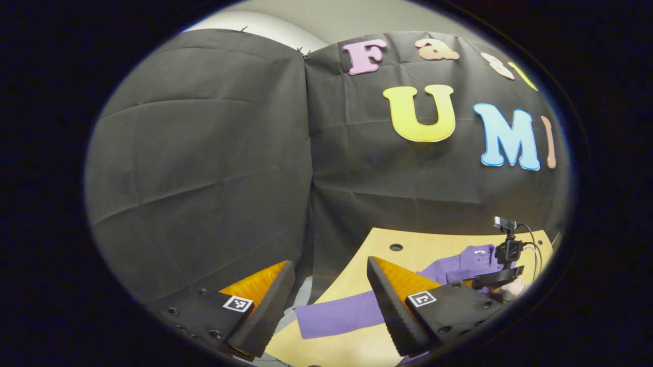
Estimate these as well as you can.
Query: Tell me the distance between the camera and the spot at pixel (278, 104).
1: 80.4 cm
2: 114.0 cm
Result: 1
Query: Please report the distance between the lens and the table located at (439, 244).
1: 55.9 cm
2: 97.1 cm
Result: 1
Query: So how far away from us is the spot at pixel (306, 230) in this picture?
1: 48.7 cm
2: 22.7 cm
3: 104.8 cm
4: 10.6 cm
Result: 3
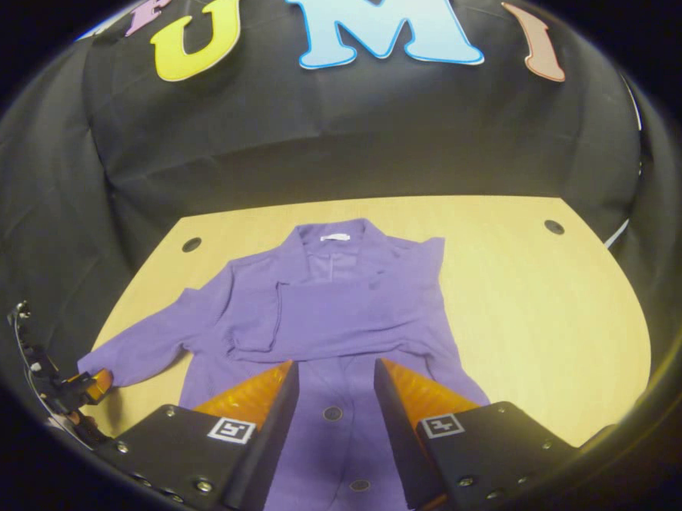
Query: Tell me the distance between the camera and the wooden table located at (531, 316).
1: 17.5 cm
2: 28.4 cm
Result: 2
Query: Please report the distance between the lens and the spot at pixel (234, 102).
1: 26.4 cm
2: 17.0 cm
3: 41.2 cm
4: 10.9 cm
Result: 3
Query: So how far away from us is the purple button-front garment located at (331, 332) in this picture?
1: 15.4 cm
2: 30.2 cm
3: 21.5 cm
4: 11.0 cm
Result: 2
